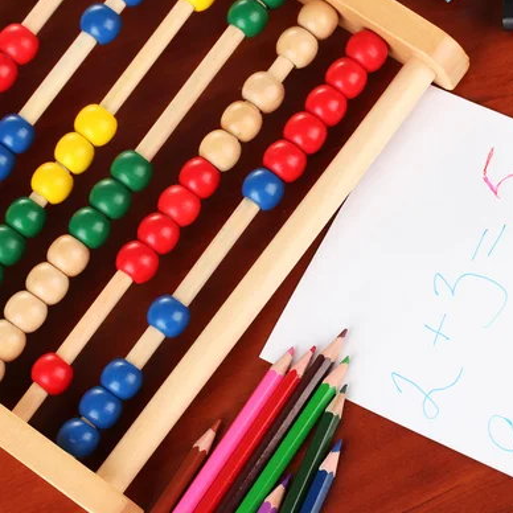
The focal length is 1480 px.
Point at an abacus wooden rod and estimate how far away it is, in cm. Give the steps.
Position in the image: (267, 275)
Edges: (109, 481), (426, 65)
Span in the image = √((426 - 109)² + (481 - 65)²) = 523 px
Real span ≈ 17.5 cm
Distance = focal length × real span / span in the image = 1480 × 17.5 / 523 = 49.5 cm
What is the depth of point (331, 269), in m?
0.52
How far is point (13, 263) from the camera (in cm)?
51.0
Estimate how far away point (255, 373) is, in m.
0.51
